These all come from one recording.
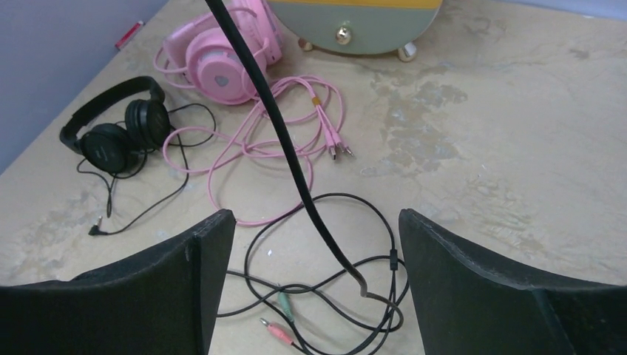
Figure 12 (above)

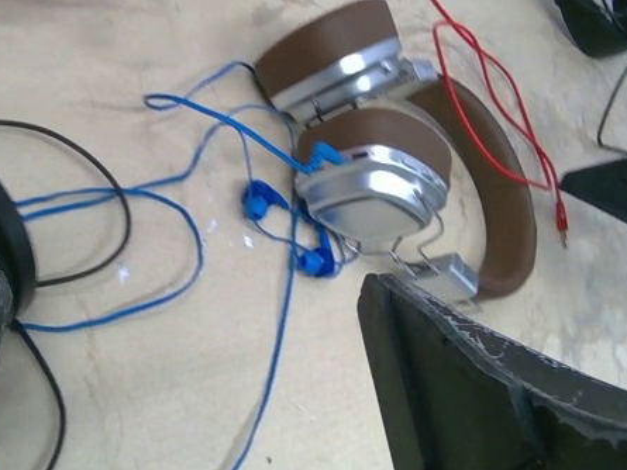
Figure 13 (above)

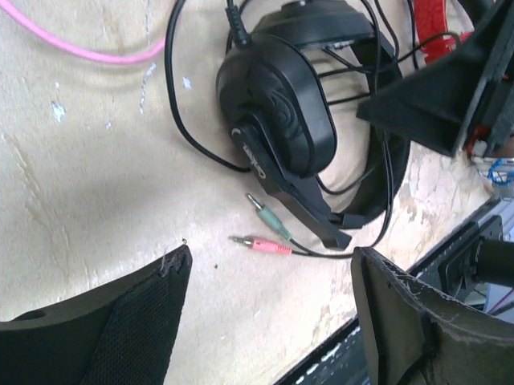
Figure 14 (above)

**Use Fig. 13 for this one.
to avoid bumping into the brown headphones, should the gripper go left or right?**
Left

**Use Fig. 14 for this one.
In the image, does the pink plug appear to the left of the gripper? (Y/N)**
Y

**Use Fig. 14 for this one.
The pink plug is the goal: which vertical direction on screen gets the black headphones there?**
Down

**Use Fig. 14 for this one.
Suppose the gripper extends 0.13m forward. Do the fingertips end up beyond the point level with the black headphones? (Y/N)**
Y

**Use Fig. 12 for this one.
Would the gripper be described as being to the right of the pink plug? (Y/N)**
Y

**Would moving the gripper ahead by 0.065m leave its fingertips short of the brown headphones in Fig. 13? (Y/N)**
Y

